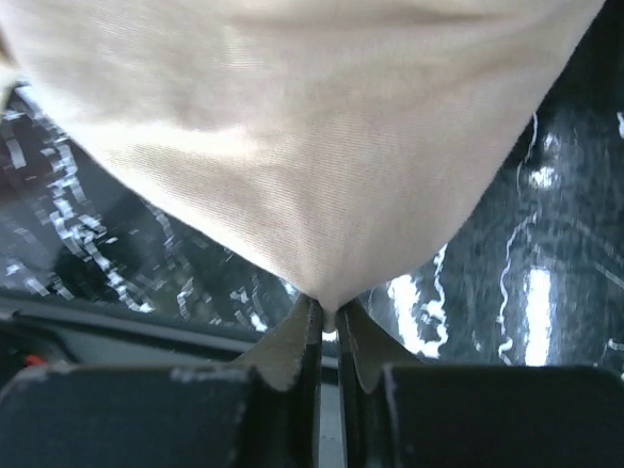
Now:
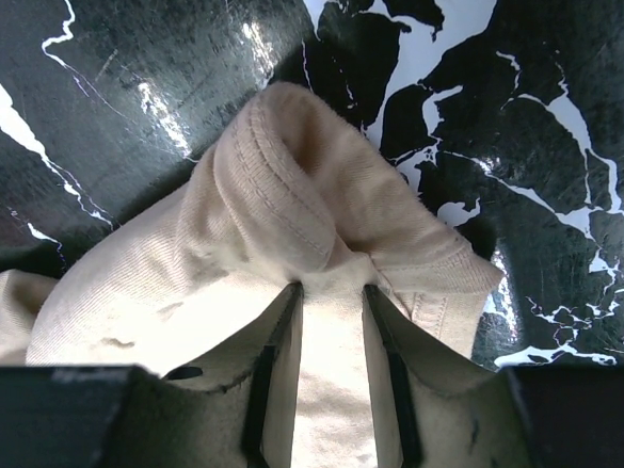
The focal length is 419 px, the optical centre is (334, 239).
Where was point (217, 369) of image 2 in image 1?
on the gripper
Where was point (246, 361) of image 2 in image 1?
on the gripper
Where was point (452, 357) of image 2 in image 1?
on the gripper
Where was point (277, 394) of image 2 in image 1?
on the gripper
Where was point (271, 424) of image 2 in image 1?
on the gripper
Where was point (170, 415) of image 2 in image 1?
on the gripper
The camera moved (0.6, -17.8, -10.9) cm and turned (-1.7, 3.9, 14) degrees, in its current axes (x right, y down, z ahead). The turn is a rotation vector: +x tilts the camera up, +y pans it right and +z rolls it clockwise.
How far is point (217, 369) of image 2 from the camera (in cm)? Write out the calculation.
Same point in image 1: it moves with the camera, so can't triangulate
Depth by eye ≈ 7.5 cm
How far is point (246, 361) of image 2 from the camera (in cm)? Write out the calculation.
Same point in image 1: it moves with the camera, so can't triangulate
Depth by eye ≈ 8.1 cm
